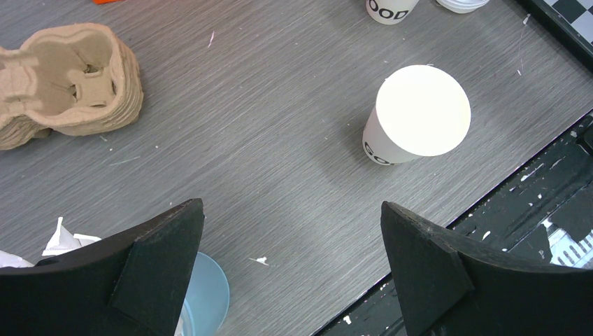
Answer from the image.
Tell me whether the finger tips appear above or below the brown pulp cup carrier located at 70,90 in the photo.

The finger tips appear below the brown pulp cup carrier located at 70,90 in the photo.

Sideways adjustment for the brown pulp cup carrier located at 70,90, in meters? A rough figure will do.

From here, 0.25 meters to the left.

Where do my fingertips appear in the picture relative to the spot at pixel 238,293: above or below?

The fingertips appear above the spot at pixel 238,293 in the picture.

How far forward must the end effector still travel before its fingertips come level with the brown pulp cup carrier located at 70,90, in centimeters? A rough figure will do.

Approx. 20 centimeters.

